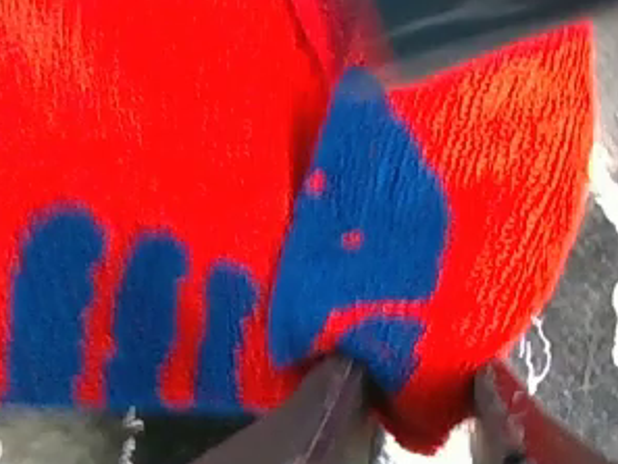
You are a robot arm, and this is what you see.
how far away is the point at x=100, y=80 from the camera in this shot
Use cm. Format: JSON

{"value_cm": 14.7}

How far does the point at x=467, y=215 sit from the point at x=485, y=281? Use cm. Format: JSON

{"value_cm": 1.1}

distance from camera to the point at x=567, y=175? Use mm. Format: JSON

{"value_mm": 131}

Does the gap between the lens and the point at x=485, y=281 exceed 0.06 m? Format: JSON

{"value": true}

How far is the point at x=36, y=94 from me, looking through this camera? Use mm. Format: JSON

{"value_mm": 145}

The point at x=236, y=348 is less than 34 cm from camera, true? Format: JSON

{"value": true}

